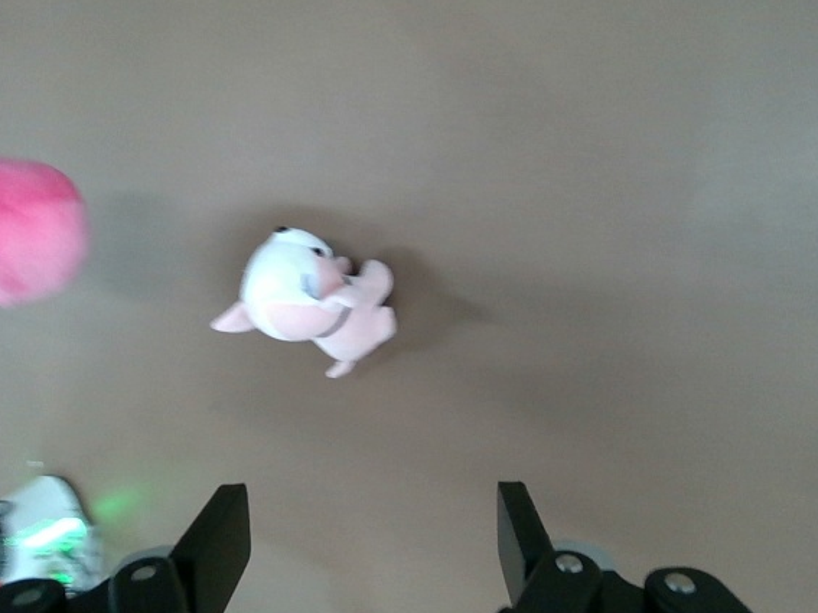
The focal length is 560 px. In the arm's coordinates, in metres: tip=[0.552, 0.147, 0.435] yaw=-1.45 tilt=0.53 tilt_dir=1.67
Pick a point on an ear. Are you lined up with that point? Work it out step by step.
Ear: at (234, 319)
Spot straight below the gripper: (620, 318)
Error right in the image ≈ -0.351 m
Error up in the image ≈ -0.002 m
Image right, in the arm's axes = (cos(yaw), sin(yaw)) = (cos(-1.45), sin(-1.45)) = (0.121, -0.993)
Image up, in the arm's axes = (-sin(yaw), cos(yaw)) = (0.993, 0.121)
Move = error right × image right + error up × image up = -0.351 × (0.121, -0.993) + (-0.002) × (0.993, 0.121) = (-0.044, 0.348) m
Goal = tip + move = (0.552, 0.147) + (-0.044, 0.348) = (0.508, 0.495) m
Length of the move = √((-0.044)² + 0.348²) = 0.351 m
Lined up (within 0.02 m)? 0.351 ≥ 0.02, so no
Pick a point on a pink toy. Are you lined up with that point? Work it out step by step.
Pink toy: at (297, 296)
Spot straight below the gripper: (620, 318)
Error right in the image ≈ -0.262 m
Error up in the image ≈ 0.027 m
Image right, in the arm's axes = (cos(yaw), sin(yaw)) = (cos(-1.45), sin(-1.45)) = (0.121, -0.993)
Image up, in the arm's axes = (-sin(yaw), cos(yaw)) = (0.993, 0.121)
Move = error right × image right + error up × image up = -0.262 × (0.121, -0.993) + 0.027 × (0.993, 0.121) = (-0.005, 0.263) m
Goal = tip + move = (0.552, 0.147) + (-0.005, 0.263) = (0.547, 0.410) m
Length of the move = √((-0.005)² + 0.263²) = 0.263 m
Lined up (within 0.02 m)? 0.263 ≥ 0.02, so no
